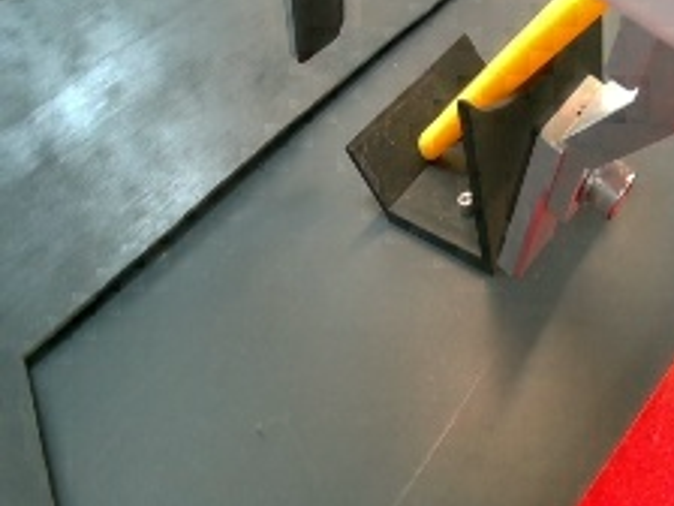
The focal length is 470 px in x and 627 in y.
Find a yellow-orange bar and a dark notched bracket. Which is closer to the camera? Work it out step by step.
Yellow-orange bar: pixel (573, 10), depth ≈ 19.1 cm
Dark notched bracket: pixel (491, 161), depth ≈ 22.0 cm
Comparison: 19.1 < 22.0
Answer: yellow-orange bar
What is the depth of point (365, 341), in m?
0.24
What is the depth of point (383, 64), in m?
0.45
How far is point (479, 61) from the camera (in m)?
0.34
